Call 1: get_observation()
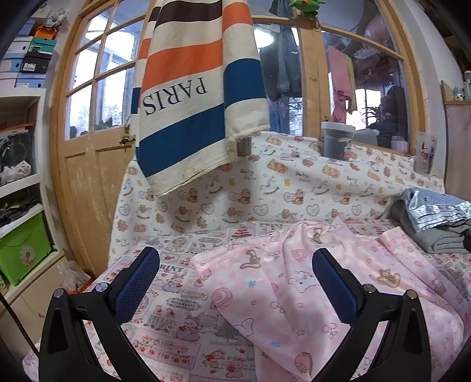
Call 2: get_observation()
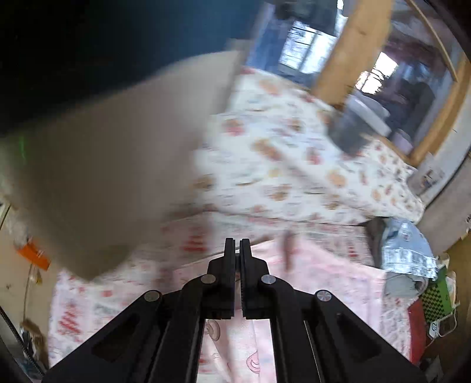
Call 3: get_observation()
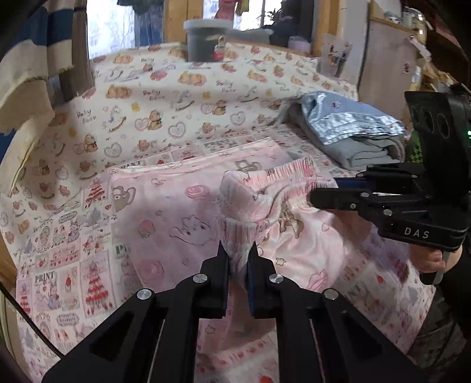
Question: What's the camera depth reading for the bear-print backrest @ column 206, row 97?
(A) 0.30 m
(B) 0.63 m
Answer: A

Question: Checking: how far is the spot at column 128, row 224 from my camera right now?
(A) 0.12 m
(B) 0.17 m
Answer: B

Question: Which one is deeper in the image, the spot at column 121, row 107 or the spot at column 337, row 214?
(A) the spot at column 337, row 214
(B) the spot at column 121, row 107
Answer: B

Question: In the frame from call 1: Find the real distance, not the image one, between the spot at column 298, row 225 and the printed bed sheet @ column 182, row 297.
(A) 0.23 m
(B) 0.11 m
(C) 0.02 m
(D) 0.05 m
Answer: A

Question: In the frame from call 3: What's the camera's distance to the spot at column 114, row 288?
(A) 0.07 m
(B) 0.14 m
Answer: B

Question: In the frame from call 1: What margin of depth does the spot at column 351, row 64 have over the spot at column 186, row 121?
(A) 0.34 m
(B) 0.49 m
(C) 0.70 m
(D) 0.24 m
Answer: B

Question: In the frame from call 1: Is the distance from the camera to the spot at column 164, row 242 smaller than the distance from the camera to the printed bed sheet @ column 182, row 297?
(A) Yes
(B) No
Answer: B

